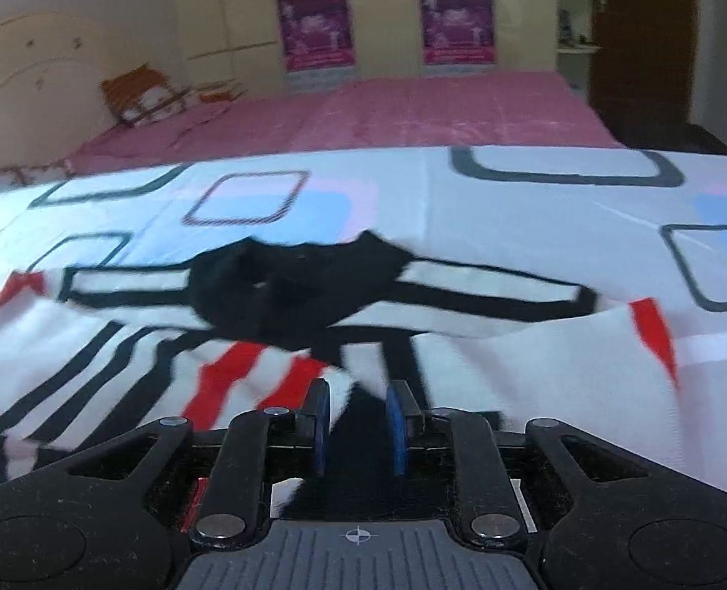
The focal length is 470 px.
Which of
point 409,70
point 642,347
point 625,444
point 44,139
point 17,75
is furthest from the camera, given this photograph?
point 409,70

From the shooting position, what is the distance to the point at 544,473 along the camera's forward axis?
0.074 meters

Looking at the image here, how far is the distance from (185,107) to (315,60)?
31.35 inches

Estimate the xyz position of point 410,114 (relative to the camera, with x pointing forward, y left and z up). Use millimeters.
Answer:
(1327, -142, 541)

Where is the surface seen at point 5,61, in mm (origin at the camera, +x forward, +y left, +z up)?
(1058, 1192, 763)

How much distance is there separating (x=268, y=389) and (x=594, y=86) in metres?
3.077

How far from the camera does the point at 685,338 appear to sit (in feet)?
0.755

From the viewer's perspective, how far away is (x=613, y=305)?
0.255m

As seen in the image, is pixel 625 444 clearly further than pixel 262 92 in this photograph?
No

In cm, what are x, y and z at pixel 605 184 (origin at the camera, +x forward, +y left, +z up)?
(38.7, -22.8, 10.2)

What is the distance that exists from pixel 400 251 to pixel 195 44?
2.538 metres

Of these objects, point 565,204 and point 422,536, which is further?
point 565,204

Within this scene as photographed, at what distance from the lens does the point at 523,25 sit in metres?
2.023

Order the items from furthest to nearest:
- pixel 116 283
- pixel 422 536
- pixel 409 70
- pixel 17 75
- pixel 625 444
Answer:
pixel 409 70 > pixel 17 75 > pixel 116 283 > pixel 625 444 > pixel 422 536

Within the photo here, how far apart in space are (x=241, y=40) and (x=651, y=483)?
8.743 ft

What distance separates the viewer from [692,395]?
0.199 metres

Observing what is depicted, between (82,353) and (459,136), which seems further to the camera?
(459,136)

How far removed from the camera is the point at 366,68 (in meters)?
2.257

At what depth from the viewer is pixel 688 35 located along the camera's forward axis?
217.4 cm

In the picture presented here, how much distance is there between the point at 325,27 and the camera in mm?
2142

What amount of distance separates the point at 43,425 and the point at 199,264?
0.551ft

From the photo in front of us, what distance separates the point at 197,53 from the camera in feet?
7.389

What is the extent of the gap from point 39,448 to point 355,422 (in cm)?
16.0
